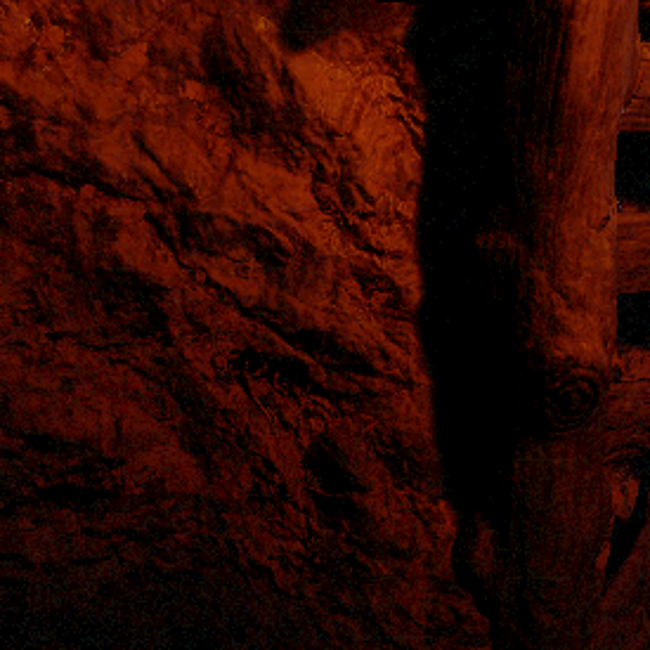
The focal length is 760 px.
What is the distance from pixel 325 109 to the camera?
2029 millimetres

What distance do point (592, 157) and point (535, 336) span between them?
441 millimetres

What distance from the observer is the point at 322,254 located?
84.3 inches

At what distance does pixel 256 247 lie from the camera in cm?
216

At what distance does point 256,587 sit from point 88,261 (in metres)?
1.11

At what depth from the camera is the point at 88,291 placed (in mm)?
2184

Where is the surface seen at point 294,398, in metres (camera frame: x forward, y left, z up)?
(2.26, 0.09, -0.22)

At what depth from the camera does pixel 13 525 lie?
2.29 metres

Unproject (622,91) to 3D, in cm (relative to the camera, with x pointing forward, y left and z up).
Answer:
(180, -72, 56)

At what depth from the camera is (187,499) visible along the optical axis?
2.37 m

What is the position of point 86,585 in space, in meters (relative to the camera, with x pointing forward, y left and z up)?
(2.37, 0.74, -0.80)

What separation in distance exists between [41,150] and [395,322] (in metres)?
1.07

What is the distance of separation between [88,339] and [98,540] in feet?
2.08

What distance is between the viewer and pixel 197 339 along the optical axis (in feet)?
7.41

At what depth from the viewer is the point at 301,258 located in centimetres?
215

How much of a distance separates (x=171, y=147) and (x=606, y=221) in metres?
1.17

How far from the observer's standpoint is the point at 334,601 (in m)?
2.23
